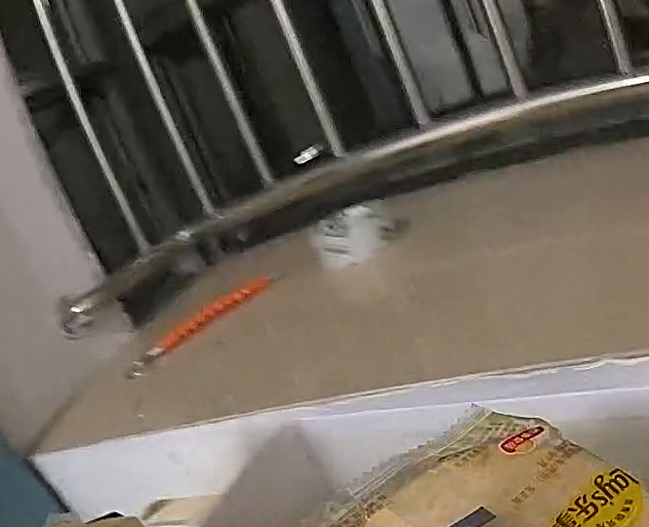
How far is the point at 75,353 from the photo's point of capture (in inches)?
32.23

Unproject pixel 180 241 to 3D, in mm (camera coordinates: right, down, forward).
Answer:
(-236, -45, 970)

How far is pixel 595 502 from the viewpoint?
0.10 meters

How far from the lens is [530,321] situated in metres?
0.36

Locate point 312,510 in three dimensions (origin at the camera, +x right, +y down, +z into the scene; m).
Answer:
(-0.012, 0.159, 0.371)

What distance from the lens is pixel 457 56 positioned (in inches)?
29.32

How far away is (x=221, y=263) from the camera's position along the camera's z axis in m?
1.07

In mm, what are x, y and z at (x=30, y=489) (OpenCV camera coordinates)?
(-362, 228, 618)

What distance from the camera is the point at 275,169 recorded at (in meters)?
0.91

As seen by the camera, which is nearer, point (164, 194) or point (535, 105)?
point (535, 105)

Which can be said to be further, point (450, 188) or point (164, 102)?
point (164, 102)

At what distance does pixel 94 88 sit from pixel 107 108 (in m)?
0.05

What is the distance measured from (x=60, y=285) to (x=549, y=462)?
0.84 meters

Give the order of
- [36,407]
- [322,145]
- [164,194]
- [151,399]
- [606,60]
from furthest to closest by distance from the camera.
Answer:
[164,194] → [322,145] → [36,407] → [606,60] → [151,399]

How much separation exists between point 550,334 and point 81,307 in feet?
2.25

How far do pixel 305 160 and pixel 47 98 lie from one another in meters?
0.44

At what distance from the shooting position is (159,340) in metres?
0.78

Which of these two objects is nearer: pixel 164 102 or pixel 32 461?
pixel 32 461

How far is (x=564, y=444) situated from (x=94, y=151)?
35.93 inches

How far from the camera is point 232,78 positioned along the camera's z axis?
85.7 centimetres

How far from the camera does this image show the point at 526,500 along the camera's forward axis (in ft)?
0.34

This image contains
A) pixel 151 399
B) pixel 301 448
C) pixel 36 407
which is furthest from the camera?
pixel 36 407

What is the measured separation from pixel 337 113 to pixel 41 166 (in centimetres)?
44.7
